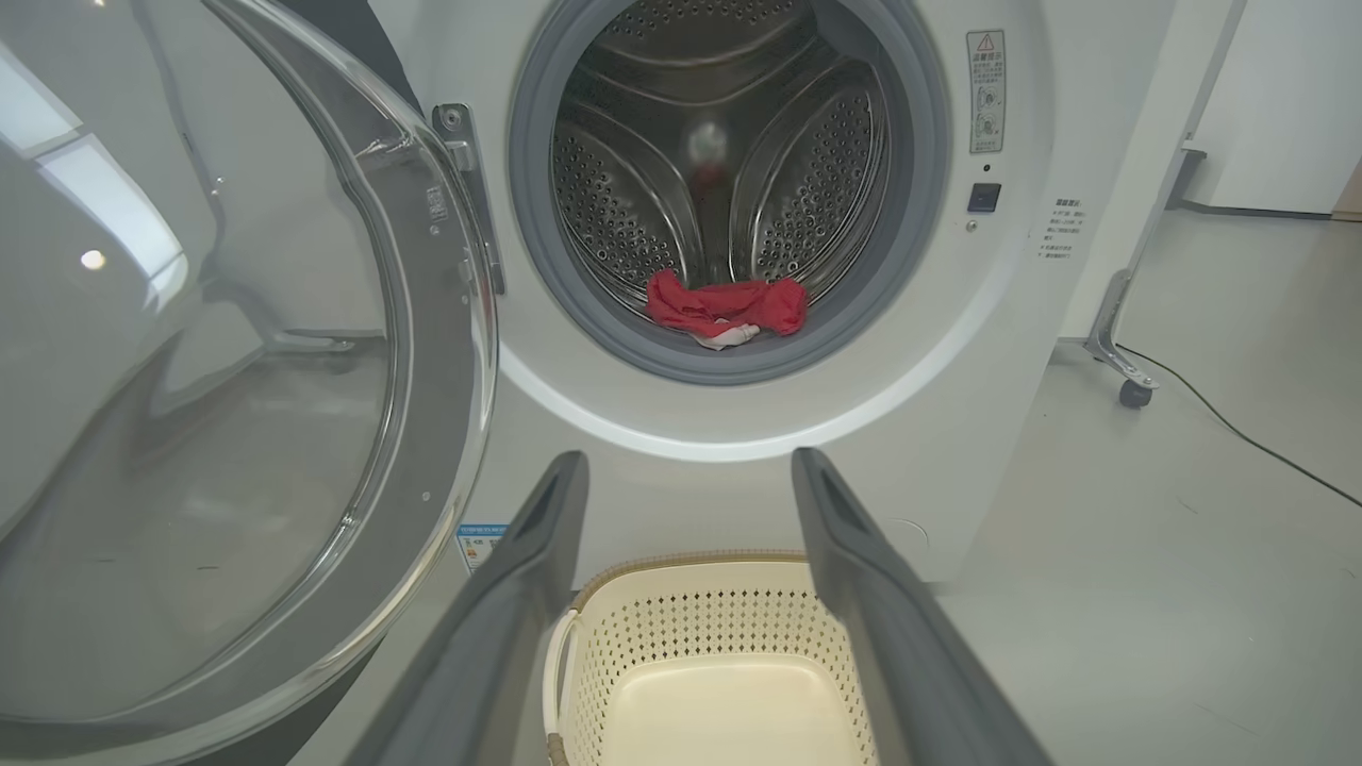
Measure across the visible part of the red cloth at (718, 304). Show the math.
True span ≈ 14.6 cm
Opposite edges: (648, 300), (805, 311)
Span in the image = √((805 - 648)² + (311 - 300)²) = 157 px
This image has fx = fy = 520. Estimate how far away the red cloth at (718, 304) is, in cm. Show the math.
Distance = focal length · true span / span in the image = 520 · 14.6 / 157 = 48.4 cm
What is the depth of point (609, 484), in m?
0.487
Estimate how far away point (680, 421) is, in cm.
47.5
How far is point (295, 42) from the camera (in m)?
0.190
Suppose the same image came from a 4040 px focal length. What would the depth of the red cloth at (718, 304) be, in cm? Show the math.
Distance = focal length · true span / span in the image = 4040 · 14.6 / 157 = 375.7 cm
